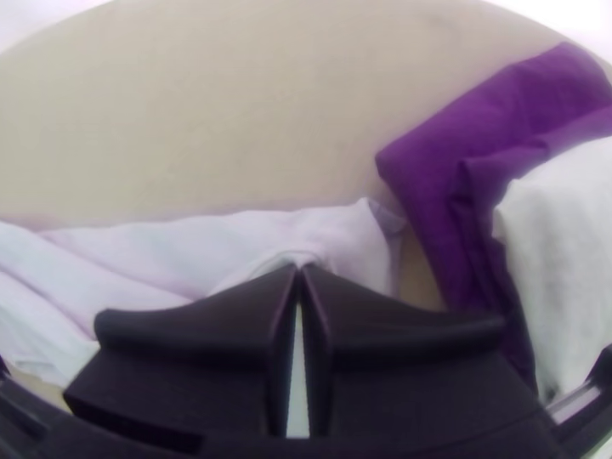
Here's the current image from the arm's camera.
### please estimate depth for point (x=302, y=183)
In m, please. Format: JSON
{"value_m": 0.174}

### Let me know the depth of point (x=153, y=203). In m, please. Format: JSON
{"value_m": 0.181}

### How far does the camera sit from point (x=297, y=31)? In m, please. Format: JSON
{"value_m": 0.167}

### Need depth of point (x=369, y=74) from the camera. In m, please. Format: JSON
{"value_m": 0.166}

